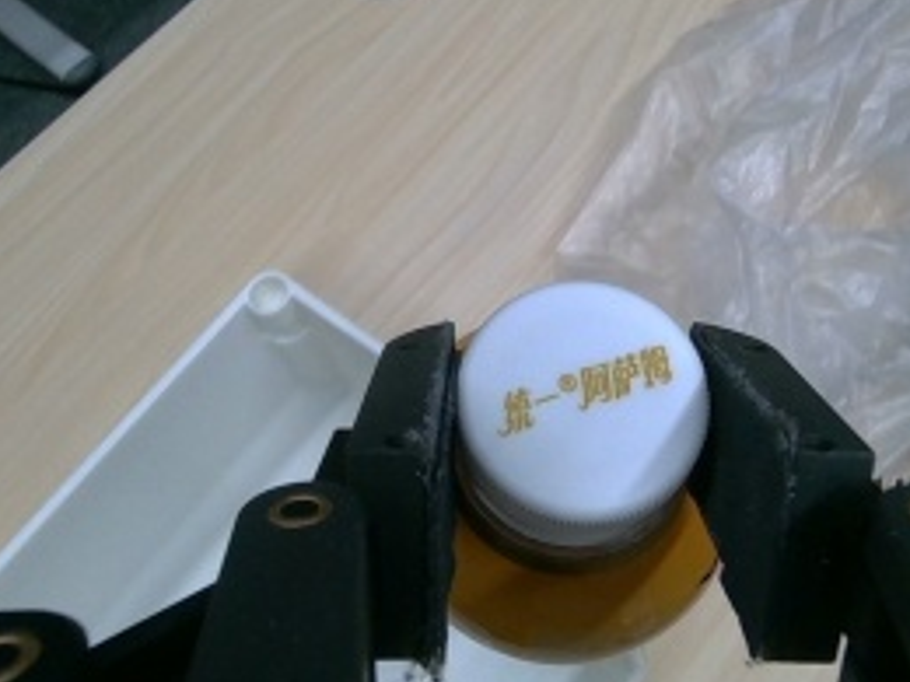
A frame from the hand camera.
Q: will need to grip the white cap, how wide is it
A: 29 millimeters
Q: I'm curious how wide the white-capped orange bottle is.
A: 26 millimeters
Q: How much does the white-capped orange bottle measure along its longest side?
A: 51 millimeters
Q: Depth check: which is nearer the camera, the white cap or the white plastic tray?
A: the white cap
